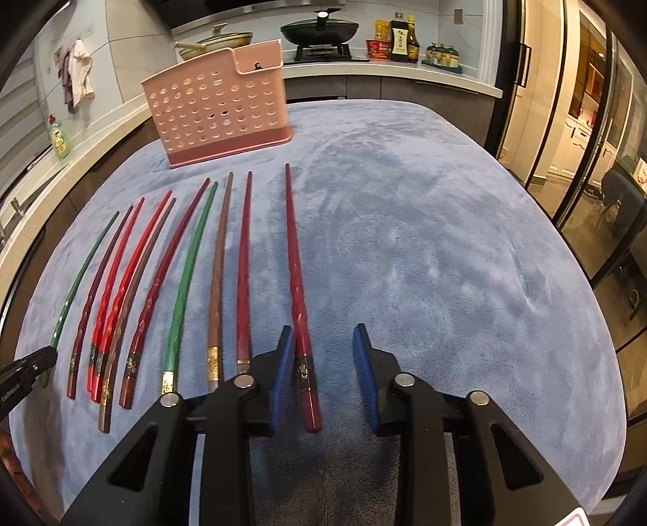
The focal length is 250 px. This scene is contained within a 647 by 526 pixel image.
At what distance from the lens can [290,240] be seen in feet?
0.579

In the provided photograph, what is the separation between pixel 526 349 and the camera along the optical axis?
11.2 cm

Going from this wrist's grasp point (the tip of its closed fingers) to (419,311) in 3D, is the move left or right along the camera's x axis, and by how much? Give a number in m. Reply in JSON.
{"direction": "right", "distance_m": 0.054}

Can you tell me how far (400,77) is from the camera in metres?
0.643

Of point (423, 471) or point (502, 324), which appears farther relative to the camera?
point (502, 324)

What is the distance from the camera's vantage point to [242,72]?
209 mm

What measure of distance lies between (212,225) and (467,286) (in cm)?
20.4

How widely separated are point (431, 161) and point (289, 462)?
0.980 feet

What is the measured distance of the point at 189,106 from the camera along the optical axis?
0.226 meters

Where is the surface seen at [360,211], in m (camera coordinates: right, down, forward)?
(0.028, -0.048, 0.195)

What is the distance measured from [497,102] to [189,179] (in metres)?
1.150

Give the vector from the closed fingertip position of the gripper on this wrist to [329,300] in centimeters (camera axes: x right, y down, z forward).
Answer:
(0.1, -2.0, 1.8)

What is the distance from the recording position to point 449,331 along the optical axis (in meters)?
0.128

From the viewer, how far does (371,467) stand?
88 millimetres

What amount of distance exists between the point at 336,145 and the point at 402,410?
28.8 cm

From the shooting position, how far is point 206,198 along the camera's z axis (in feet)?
0.751

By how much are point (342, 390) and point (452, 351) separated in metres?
0.063

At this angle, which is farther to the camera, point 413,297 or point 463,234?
point 463,234

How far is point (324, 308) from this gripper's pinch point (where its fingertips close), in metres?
0.021

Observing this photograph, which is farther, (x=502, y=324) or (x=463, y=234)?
(x=463, y=234)

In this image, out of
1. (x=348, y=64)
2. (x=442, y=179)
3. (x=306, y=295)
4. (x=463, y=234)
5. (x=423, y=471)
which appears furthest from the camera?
(x=348, y=64)

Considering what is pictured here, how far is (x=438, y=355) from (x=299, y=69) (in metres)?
0.855

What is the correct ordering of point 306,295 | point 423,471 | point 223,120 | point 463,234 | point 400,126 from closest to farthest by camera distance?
point 423,471 → point 306,295 → point 463,234 → point 223,120 → point 400,126

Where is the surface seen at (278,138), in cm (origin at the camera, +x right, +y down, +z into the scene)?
(-6.0, -17.4, 29.0)

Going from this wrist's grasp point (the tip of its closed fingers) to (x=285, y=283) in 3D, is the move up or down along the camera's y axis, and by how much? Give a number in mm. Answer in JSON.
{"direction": "up", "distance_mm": 30}

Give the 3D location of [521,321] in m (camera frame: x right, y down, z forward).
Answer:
(0.128, 0.032, 0.124)

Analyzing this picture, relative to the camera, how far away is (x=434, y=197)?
20.3cm
